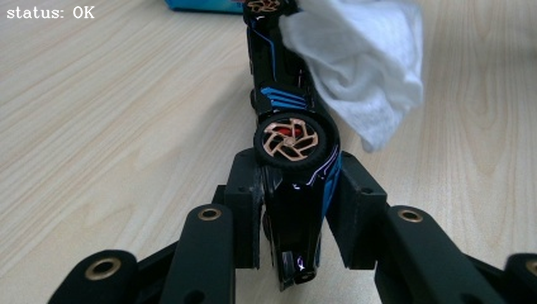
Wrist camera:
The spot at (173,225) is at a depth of 13 cm.
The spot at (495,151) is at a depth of 16 cm.
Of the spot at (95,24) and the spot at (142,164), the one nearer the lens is the spot at (142,164).
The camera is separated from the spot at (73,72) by 21 cm.
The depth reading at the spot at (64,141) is 17 cm.
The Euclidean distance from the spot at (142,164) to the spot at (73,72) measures 12 cm.
